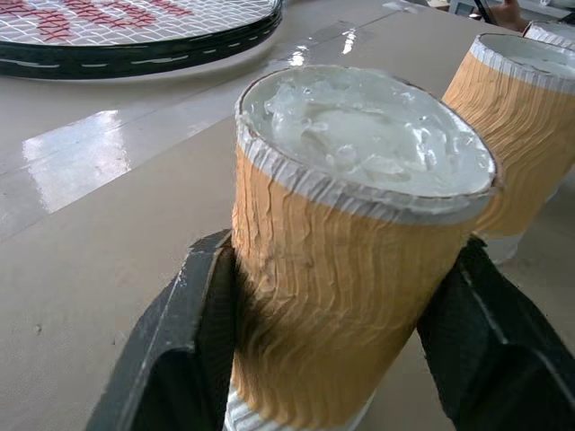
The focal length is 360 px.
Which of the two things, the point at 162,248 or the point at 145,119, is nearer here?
the point at 162,248

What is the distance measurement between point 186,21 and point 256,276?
33.5 centimetres

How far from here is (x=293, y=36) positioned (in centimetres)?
39.5

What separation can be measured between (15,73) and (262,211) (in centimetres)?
26.0

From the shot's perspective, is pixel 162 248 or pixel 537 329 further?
pixel 162 248

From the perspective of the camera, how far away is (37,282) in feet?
0.408

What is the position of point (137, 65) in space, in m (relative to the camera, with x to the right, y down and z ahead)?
(-0.105, -0.106, 0.246)

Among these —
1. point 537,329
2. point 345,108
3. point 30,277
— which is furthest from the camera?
point 30,277

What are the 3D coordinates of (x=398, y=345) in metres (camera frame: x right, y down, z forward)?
(0.025, 0.029, 0.079)

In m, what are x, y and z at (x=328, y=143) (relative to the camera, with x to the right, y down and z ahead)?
(0.008, -0.015, 0.071)

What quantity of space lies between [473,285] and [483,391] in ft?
0.062

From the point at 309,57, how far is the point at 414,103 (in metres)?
0.293

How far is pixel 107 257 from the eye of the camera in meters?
0.138

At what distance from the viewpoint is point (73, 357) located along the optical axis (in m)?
0.106

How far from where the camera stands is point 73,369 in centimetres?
10.3

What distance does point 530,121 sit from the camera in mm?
124

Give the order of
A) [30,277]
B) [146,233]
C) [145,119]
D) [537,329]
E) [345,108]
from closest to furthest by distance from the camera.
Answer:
[537,329]
[345,108]
[30,277]
[146,233]
[145,119]

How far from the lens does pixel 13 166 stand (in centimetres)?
17.1

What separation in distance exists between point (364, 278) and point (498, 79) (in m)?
0.106

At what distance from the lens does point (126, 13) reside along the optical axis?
0.328 m

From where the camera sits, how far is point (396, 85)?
0.309ft

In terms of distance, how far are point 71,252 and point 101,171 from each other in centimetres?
5.6

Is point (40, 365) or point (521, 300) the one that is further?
point (40, 365)
